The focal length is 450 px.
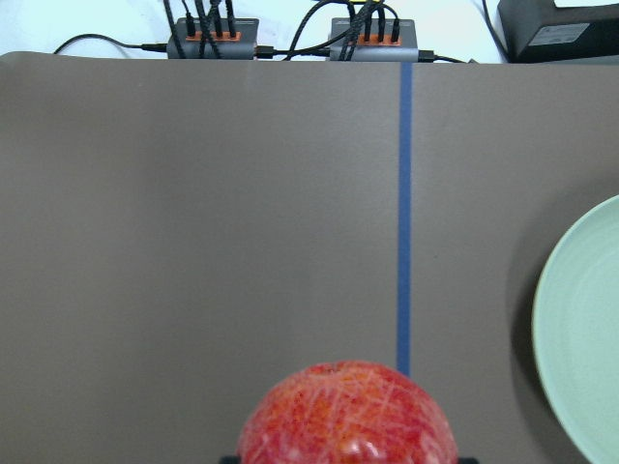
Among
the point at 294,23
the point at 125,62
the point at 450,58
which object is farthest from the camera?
the point at 294,23

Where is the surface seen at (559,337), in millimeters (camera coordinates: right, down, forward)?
(182, 78, 324)

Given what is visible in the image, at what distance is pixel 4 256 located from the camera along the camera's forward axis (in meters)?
0.36

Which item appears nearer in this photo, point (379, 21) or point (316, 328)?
point (316, 328)

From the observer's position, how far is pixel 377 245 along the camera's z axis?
35.7 cm

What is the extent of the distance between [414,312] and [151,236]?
219mm

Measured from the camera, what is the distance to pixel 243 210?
36.7 cm

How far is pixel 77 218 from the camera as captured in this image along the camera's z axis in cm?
36.8

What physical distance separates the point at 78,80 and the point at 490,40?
1.499ft

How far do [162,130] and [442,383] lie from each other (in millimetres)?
306

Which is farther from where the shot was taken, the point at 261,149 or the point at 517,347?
the point at 261,149

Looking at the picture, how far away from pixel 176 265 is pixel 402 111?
9.00 inches

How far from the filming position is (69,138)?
0.38m

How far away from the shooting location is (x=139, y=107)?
1.276 feet

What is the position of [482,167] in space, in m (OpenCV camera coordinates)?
(0.143, -0.052, 0.369)

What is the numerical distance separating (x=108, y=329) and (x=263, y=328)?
4.77 inches

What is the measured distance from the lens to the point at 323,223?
1.189 feet

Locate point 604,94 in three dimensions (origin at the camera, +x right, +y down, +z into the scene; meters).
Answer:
(0.252, -0.117, 0.380)

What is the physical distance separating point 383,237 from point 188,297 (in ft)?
0.53

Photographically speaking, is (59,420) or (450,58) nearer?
(59,420)

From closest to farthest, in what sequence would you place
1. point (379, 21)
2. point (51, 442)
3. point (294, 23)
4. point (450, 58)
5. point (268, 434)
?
1. point (268, 434)
2. point (51, 442)
3. point (379, 21)
4. point (450, 58)
5. point (294, 23)

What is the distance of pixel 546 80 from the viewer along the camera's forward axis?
384mm

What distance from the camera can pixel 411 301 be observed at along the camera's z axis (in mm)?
347
